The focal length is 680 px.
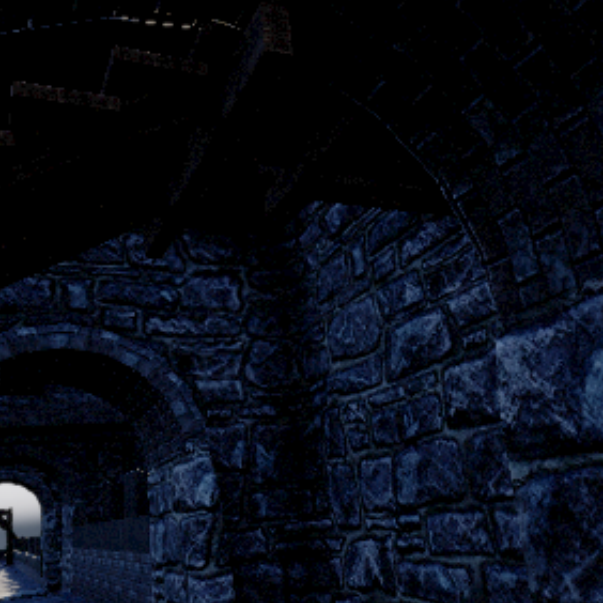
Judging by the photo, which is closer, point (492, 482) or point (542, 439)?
point (542, 439)

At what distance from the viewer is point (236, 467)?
28.3 ft

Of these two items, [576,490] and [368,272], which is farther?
[368,272]

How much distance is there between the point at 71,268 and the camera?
28.1ft

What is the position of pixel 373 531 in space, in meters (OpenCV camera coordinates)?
(0.79, 2.51, 7.33)

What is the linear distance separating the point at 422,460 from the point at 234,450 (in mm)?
2970

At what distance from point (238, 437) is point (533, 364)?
6.19m

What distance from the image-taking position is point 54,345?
26.6 feet

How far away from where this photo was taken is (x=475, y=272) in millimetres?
5950

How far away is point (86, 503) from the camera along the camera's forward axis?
18830mm

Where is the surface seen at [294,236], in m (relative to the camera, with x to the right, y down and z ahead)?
(-0.09, -0.89, 9.57)

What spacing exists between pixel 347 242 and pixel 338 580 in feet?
13.2

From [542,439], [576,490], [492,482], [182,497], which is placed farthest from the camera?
[182,497]

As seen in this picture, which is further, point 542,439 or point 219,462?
point 219,462

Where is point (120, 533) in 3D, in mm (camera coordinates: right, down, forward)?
(-3184, 4130, 12070)

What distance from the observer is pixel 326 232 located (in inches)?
341

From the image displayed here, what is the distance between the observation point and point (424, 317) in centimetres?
663

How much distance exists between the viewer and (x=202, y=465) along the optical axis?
27.1 feet

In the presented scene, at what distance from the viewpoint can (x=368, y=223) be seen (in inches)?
303

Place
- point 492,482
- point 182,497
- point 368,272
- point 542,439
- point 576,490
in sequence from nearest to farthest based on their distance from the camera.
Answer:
point 576,490 → point 542,439 → point 492,482 → point 368,272 → point 182,497

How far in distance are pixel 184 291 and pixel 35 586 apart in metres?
24.9

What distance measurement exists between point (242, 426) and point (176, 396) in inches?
37.9

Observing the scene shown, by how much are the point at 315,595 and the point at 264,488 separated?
145 cm
